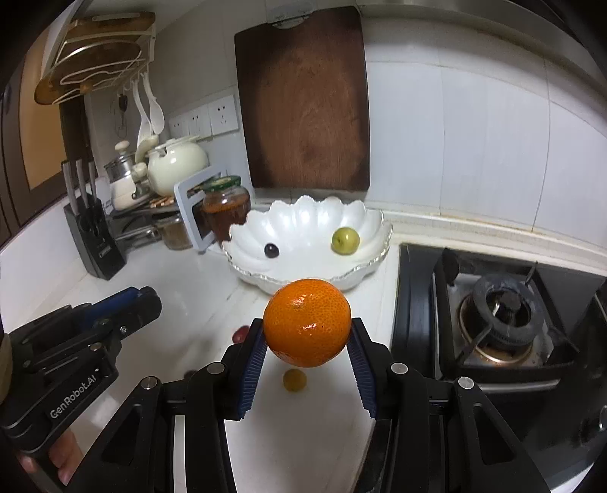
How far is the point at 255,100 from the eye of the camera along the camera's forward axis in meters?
0.397

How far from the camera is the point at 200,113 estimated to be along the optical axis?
1.541 feet

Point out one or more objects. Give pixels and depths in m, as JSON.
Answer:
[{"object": "green fruit", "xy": [345, 239], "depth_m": 0.389}, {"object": "gas stove", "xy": [497, 315], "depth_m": 0.216}, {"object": "dark grape", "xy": [271, 250], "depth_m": 0.422}, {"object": "white scalloped bowl", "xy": [364, 220], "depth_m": 0.443}]

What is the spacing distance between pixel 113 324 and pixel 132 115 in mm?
695

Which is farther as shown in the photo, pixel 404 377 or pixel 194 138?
pixel 194 138

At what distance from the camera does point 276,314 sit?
4.17 inches

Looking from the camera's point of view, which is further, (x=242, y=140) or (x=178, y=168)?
(x=242, y=140)

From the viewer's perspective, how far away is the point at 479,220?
1.315ft

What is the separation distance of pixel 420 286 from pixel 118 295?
0.376 meters

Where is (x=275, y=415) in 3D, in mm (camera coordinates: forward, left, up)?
(204, 33, -161)

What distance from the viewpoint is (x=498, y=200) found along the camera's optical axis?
1.170 feet

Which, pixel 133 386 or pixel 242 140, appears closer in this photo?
pixel 133 386

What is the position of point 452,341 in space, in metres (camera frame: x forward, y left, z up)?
(0.194, -0.148, -0.082)

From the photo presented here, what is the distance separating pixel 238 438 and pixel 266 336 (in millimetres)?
171

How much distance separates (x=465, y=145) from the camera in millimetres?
331

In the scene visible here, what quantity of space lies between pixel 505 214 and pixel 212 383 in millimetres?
566

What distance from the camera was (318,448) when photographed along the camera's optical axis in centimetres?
17.0

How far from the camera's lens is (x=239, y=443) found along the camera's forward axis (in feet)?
0.576
